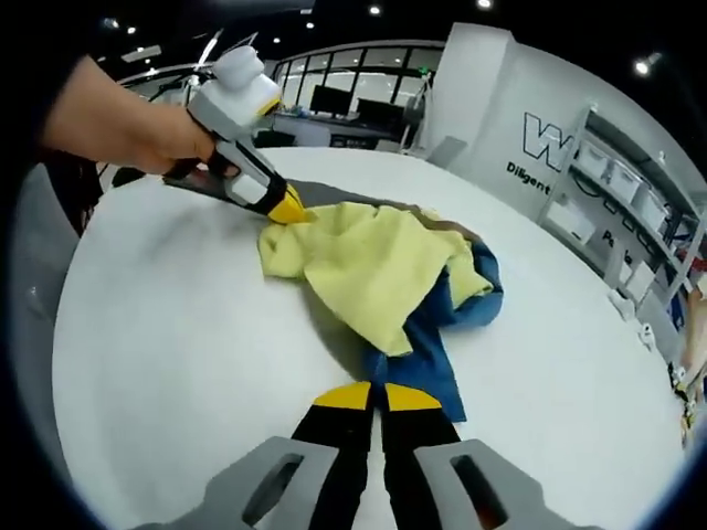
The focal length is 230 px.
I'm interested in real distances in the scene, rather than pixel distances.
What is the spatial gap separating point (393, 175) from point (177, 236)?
51.1cm

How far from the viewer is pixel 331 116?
2.41 m

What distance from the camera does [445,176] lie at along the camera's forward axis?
2.600 feet

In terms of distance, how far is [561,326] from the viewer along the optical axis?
0.24 meters

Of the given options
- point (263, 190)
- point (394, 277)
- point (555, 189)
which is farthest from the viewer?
point (555, 189)

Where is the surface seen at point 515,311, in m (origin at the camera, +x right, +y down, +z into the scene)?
(0.176, 0.042, 0.233)

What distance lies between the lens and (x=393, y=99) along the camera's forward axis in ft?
9.64

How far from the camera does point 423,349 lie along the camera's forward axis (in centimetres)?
15.1

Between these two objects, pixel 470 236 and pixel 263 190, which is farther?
pixel 470 236

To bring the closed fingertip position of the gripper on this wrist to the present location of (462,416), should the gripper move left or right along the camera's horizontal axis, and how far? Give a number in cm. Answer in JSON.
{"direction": "right", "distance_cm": 5.0}

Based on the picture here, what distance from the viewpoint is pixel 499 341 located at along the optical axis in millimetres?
189

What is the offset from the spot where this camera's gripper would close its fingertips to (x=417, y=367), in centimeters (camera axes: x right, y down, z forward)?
(2.2, 0.4, 1.4)

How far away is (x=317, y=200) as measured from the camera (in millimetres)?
313

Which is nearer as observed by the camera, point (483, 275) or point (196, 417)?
point (196, 417)

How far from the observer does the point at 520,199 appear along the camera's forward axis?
195.9cm

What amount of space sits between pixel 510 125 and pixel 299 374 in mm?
2767

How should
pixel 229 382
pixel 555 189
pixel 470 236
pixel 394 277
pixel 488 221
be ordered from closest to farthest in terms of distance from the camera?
pixel 229 382 → pixel 394 277 → pixel 470 236 → pixel 488 221 → pixel 555 189

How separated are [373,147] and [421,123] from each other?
59.0 centimetres

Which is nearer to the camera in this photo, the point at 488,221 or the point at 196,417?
the point at 196,417

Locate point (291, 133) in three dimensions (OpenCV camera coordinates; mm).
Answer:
(-824, -1586, 2153)

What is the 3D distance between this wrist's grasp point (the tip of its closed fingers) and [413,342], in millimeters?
36

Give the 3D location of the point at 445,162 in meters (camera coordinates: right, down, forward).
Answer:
(0.722, -1.019, 1.849)

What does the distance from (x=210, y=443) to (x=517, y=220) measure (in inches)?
33.06

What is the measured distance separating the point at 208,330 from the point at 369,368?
0.361 ft

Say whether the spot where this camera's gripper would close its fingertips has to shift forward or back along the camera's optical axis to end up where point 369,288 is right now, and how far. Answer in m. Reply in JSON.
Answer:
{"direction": "forward", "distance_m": 0.022}

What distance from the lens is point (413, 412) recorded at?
0.262ft

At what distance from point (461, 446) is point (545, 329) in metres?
0.25
